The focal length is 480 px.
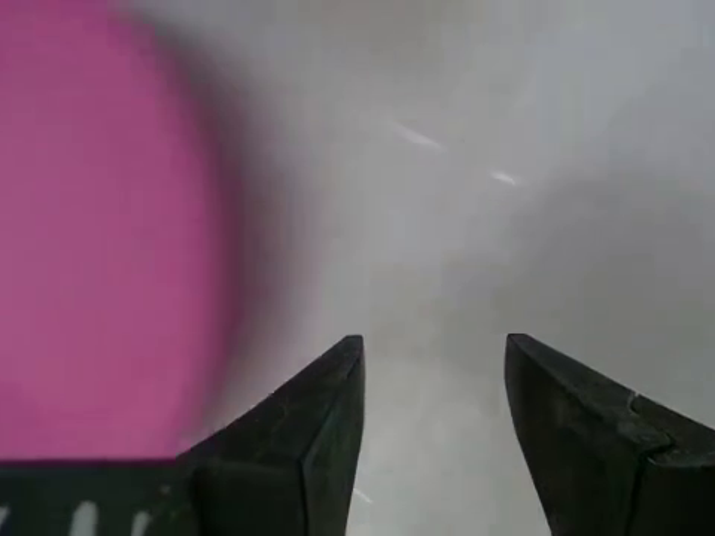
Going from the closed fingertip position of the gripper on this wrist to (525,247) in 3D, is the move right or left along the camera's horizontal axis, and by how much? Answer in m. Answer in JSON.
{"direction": "right", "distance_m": 0.030}

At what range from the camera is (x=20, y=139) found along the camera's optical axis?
0.20 m

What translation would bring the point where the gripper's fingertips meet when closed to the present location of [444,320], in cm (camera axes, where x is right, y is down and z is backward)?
(0.8, -0.4, -4.1)

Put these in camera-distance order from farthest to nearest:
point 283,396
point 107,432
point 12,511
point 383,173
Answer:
point 107,432 > point 383,173 > point 283,396 > point 12,511

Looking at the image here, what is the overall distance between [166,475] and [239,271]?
0.14m

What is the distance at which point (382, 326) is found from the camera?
15.7 cm

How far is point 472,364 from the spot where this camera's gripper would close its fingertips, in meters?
0.04

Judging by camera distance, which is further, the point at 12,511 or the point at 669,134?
the point at 669,134

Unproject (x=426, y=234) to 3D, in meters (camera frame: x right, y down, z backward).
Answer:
(0.022, -0.010, -0.149)

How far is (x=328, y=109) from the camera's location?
0.16 m

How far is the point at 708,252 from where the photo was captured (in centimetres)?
12.1

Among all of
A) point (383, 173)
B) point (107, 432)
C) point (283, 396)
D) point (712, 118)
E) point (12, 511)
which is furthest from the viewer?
point (107, 432)

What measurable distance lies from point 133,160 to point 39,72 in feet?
0.18

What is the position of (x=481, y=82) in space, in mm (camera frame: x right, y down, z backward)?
(37, -55, -140)

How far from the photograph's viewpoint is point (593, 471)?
6.6 centimetres

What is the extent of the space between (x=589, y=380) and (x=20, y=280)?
212mm

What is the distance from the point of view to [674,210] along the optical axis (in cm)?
12.3

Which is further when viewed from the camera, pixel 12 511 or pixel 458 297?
pixel 458 297

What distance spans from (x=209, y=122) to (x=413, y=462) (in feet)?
0.44

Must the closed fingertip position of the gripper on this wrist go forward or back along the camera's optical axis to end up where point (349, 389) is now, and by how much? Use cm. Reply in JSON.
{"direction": "back", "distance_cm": 2.9}

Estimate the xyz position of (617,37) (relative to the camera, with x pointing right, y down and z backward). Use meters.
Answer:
(0.071, -0.063, -0.125)

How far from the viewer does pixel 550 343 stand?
13.8 centimetres

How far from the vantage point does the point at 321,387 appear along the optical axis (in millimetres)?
75

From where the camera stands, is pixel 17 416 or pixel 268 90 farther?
pixel 17 416

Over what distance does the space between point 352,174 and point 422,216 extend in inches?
1.06

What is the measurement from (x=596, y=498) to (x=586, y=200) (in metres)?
0.09

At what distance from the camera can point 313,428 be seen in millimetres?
63
